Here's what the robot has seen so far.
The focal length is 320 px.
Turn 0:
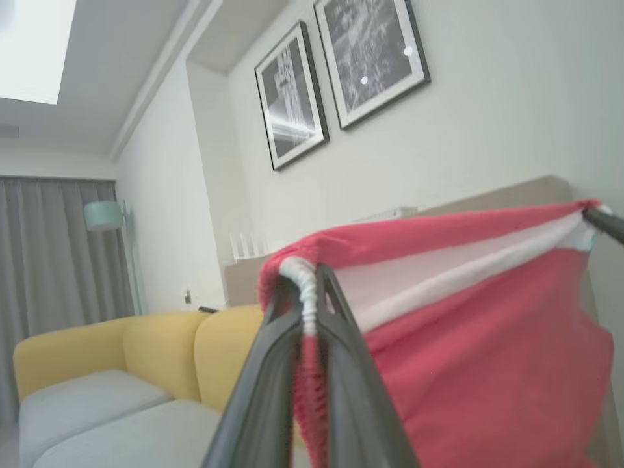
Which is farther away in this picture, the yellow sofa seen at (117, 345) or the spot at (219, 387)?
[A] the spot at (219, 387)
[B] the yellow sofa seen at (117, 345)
B
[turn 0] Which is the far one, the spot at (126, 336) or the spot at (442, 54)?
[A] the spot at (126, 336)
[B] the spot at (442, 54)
A
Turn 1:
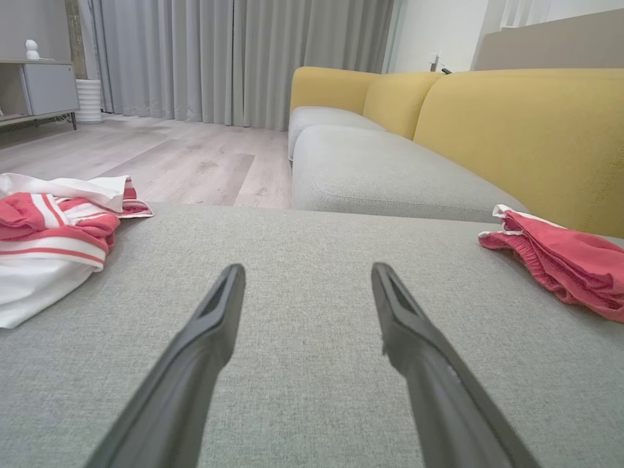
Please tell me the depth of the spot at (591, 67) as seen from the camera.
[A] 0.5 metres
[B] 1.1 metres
B
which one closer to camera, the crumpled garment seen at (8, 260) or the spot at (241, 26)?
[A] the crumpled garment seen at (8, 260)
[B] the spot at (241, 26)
A
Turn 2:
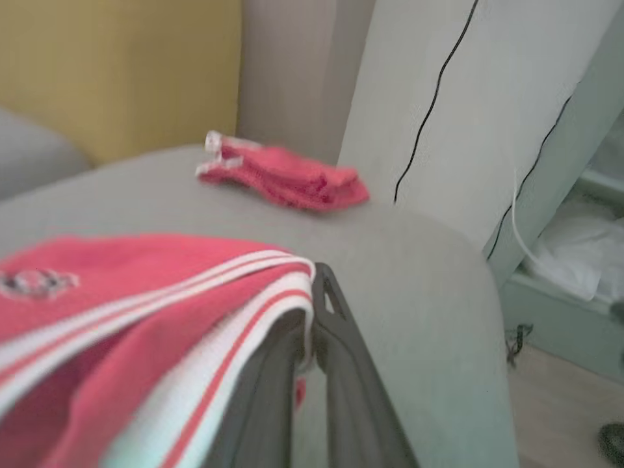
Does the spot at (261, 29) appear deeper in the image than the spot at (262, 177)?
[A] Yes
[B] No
A
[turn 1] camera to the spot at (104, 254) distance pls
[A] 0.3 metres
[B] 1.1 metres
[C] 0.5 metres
A
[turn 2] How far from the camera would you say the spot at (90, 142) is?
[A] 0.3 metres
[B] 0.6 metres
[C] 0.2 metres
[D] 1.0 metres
B
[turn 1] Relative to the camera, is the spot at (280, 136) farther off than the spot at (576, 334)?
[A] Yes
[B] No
A
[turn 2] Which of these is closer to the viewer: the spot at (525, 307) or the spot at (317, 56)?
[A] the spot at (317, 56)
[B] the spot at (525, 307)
A
